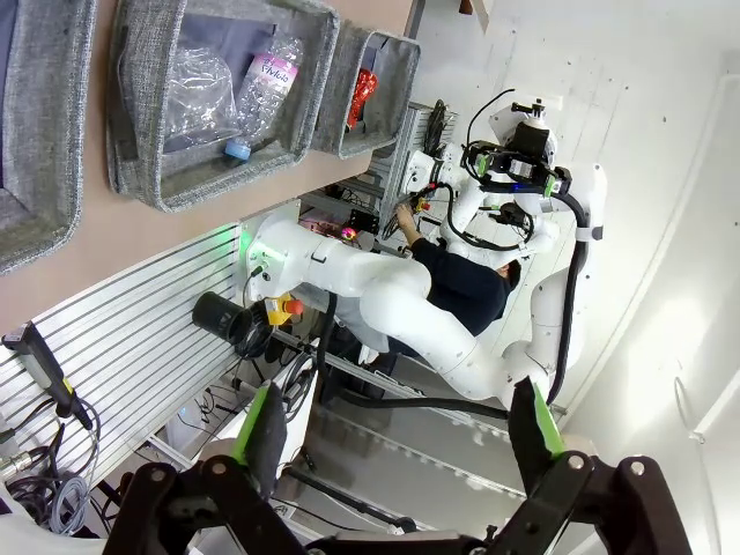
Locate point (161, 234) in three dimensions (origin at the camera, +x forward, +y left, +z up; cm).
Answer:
(45.6, 25.5, 6.0)

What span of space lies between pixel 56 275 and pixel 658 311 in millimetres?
3484

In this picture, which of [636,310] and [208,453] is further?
[636,310]

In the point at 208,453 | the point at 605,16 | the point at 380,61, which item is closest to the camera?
the point at 208,453

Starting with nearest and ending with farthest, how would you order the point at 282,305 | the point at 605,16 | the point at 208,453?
the point at 208,453 < the point at 282,305 < the point at 605,16

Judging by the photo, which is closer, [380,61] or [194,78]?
[194,78]

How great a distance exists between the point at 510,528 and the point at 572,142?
3586mm

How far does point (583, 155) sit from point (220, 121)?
3.33 meters

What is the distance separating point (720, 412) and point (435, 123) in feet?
7.04

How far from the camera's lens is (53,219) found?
0.26 m

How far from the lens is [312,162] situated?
74.3 cm

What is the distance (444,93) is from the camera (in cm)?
334.4

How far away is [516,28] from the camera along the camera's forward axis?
2894 mm

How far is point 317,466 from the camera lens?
10.871 ft

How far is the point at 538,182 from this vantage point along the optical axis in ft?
1.94

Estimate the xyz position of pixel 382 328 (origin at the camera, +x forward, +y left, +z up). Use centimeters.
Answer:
(81.7, -1.6, -8.7)

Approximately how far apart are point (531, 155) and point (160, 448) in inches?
35.24

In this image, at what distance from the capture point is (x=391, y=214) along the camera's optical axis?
2.03m

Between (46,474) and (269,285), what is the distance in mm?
636

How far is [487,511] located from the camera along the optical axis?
3098 mm

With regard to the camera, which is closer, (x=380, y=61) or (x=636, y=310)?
(x=380, y=61)

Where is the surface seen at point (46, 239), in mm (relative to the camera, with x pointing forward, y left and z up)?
(241, 241, 33)

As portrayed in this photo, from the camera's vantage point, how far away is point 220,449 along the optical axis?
10.6 cm
